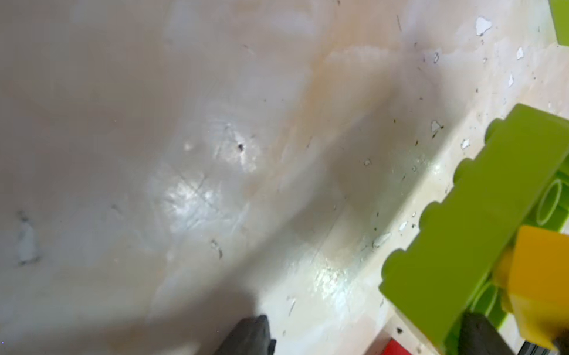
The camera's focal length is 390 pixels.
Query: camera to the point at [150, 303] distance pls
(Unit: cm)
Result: 8.7 cm, roughly.
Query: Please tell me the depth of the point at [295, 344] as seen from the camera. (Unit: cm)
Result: The depth is 11.8 cm.
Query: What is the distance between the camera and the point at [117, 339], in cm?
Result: Maybe 8.6 cm.
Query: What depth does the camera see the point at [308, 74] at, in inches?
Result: 3.5 in from the camera.
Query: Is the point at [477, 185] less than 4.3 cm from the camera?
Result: no
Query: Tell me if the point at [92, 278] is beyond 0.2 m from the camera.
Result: no
